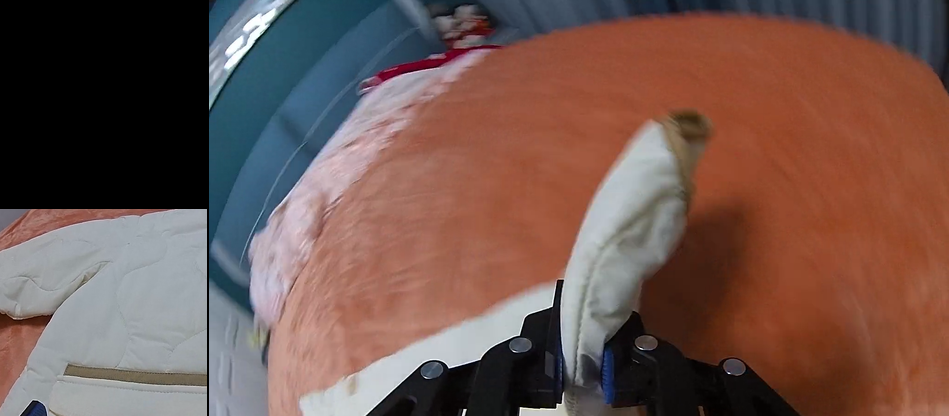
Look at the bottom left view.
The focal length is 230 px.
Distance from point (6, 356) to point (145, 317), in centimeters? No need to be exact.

17 centimeters.

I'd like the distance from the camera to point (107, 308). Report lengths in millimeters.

232 millimeters.

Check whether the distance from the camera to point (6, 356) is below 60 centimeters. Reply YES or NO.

YES.

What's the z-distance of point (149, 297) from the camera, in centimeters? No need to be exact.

23 centimeters.

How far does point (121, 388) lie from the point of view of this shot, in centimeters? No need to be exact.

17 centimeters.

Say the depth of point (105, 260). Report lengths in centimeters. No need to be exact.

29 centimeters.

